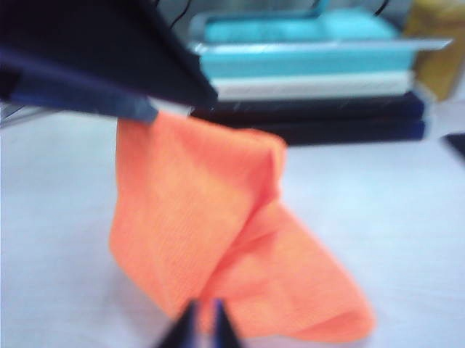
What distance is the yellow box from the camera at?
470mm.
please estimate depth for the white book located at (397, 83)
408mm.
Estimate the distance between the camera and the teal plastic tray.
413mm.
